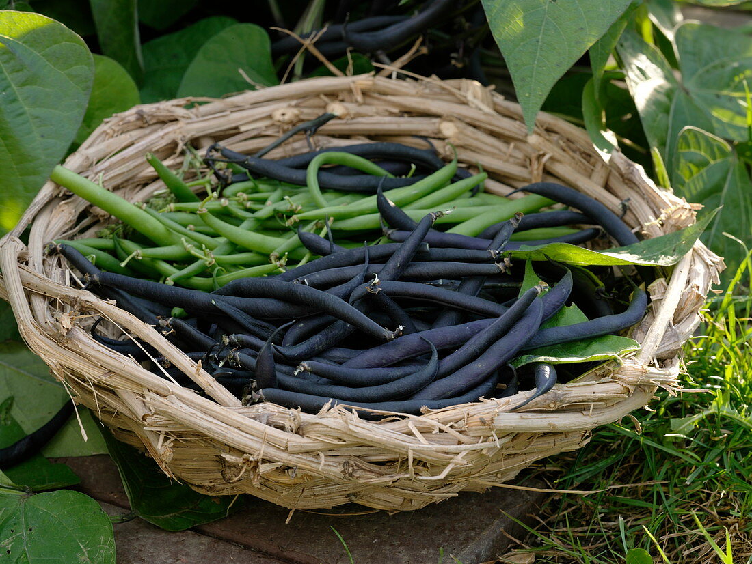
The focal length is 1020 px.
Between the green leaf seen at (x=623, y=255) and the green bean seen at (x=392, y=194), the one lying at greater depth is the green bean.
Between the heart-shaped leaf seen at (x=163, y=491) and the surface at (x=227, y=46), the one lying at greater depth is the surface at (x=227, y=46).
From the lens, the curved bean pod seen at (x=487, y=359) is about 59.6 centimeters away.
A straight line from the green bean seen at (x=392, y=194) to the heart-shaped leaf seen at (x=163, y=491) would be 26.7 centimeters long.
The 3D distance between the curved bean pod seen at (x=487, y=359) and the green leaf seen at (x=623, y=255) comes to 12.4 centimeters.
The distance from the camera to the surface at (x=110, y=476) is 69.8 centimeters.
